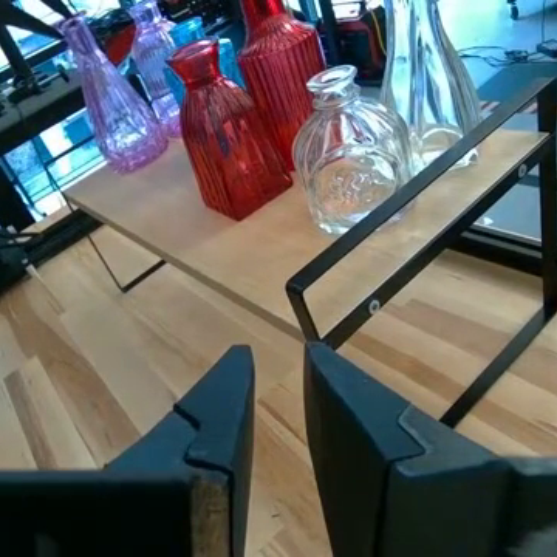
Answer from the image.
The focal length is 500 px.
### How far in front of the tool tip does the red vase @ (242, 175) sit along the approach axis, ignoring sideways offset? Say it as you would aloud.
twenty-five centimetres

